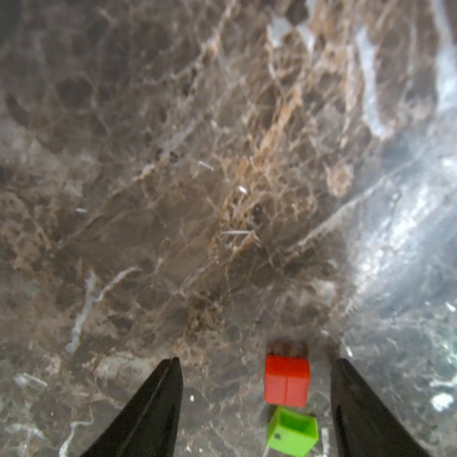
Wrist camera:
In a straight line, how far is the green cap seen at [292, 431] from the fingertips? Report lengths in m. 0.035 meters.
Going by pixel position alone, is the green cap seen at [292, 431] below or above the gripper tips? Below.
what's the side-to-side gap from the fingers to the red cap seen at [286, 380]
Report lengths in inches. 0.5 inches right.
